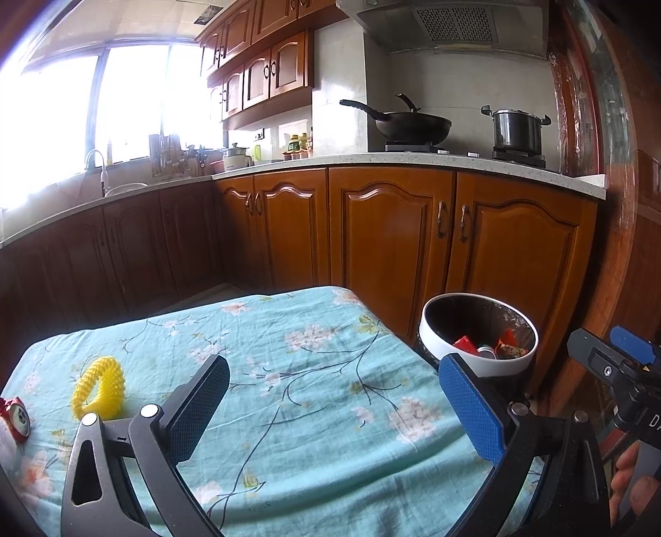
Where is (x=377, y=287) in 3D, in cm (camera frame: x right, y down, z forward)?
(15.6, 3.6, 88.3)

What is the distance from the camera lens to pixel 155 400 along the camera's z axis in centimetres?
23.1

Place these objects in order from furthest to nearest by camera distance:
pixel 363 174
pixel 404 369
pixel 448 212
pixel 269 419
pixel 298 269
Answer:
pixel 298 269
pixel 363 174
pixel 448 212
pixel 404 369
pixel 269 419

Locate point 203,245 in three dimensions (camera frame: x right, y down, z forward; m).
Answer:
(-0.752, -0.184, 1.377)

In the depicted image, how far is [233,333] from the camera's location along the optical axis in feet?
1.22

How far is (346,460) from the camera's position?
179 millimetres

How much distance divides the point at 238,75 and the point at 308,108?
586mm

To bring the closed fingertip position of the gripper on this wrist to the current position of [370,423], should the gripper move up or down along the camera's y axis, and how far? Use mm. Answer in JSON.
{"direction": "down", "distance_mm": 108}

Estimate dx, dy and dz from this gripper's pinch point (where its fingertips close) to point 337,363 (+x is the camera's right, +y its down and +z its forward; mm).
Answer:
(7, 73, 180)

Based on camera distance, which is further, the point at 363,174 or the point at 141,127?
the point at 141,127

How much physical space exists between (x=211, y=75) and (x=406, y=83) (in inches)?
54.88

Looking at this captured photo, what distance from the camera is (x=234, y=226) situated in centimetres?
129.1

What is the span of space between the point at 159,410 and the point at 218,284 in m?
1.60

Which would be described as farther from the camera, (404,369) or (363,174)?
(363,174)

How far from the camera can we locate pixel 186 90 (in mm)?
1433

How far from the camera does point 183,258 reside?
4.254ft

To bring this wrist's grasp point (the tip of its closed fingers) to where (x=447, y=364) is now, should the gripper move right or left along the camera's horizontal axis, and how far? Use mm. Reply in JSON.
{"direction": "right", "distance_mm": 50}

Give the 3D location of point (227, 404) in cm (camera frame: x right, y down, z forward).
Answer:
(-11.5, 14.0, 24.3)

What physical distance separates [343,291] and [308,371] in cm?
22.7

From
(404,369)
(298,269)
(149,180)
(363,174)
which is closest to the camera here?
(404,369)

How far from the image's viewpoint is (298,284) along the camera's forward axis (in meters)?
1.13

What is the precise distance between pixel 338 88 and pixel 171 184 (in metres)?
0.99

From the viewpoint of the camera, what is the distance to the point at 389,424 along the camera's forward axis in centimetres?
21.8

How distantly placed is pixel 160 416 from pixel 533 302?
808 mm

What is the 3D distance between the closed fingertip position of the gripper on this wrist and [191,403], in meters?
0.08

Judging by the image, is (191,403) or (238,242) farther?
(238,242)

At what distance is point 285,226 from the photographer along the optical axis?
3.480 ft
